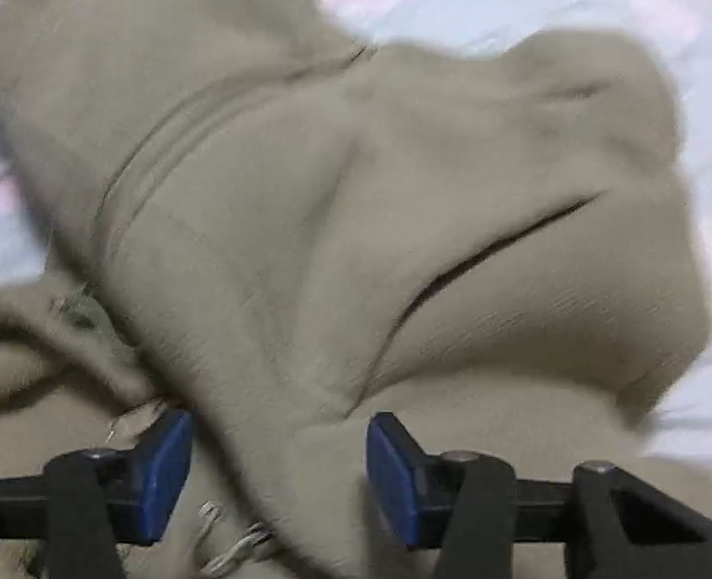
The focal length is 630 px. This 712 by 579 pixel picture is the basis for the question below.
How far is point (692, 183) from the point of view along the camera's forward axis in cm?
38.0

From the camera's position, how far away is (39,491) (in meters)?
0.081

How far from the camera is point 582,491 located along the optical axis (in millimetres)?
83

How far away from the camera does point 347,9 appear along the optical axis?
0.450 m

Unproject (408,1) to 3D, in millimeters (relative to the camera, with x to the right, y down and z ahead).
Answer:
(46, -228, 461)

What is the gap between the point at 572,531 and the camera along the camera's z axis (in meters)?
0.080

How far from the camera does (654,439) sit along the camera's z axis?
26.6cm

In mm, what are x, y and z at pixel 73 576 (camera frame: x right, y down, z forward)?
(-31, 32, 59)

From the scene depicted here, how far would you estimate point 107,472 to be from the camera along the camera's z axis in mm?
92

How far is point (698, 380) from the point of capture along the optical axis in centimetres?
29.0

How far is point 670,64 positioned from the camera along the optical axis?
1.459 feet
